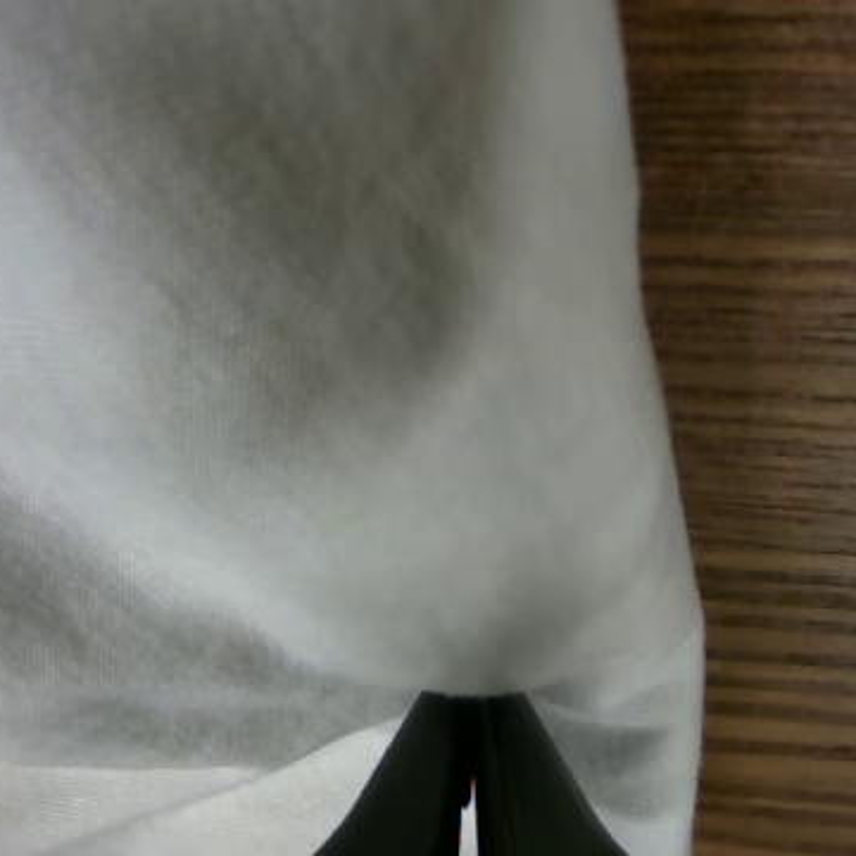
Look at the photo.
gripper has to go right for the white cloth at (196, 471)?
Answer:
No.
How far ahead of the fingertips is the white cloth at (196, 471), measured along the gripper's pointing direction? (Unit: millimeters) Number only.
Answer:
5
